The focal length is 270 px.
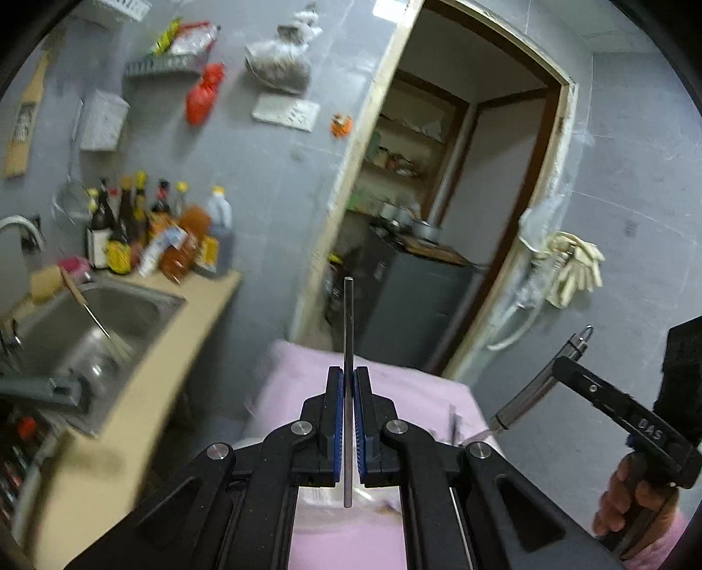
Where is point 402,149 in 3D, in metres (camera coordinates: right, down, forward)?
(0.432, -1.207, 1.809)

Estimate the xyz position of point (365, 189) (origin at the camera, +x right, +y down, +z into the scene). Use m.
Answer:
(0.141, -0.890, 1.937)

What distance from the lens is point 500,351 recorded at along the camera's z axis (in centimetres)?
100.0

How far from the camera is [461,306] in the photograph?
4.509 feet

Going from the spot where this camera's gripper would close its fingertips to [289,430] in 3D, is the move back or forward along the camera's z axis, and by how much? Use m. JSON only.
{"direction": "back", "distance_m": 0.053}

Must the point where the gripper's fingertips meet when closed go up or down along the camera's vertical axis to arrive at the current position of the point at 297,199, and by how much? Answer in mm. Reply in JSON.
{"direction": "up", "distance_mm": 331}

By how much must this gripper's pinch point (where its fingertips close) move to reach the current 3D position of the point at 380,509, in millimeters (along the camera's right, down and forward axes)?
(48, 258, 172)

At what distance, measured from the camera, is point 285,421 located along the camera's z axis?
0.388 m

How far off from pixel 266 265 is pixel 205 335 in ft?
1.121

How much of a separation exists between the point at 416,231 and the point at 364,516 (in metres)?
1.437

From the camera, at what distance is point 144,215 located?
57.6cm

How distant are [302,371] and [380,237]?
3.483 ft

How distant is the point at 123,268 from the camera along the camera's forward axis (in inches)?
20.37

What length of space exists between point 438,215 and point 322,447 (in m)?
2.035

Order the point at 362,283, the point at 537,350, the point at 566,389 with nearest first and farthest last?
the point at 566,389 < the point at 537,350 < the point at 362,283

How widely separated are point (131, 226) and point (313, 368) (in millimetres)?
593

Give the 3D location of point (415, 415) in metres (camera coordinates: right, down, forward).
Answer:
(0.136, 0.220, 0.495)

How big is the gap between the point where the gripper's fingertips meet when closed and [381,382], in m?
0.439

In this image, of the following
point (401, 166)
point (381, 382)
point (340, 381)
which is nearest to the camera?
point (340, 381)

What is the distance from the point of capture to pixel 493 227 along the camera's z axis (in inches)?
48.65

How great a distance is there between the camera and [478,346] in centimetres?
101.9

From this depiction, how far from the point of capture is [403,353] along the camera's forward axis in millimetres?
1464

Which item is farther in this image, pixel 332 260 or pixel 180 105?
pixel 332 260

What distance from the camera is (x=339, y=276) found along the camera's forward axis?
1881 mm

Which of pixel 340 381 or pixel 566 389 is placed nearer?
pixel 340 381

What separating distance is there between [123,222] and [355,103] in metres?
0.689

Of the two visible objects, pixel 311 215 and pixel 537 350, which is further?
pixel 537 350
